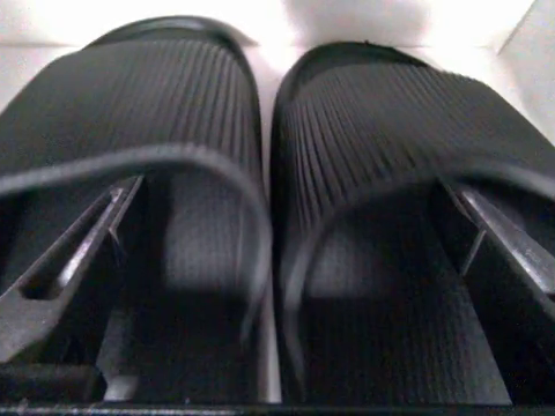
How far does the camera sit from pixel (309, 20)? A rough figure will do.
19 centimeters.
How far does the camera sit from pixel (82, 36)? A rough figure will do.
19 centimeters.
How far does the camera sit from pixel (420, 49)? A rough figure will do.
21 centimeters.
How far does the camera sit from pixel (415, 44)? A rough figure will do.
21 centimeters.
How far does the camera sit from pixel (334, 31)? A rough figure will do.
20 centimeters.
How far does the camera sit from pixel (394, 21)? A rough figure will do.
20 centimeters.
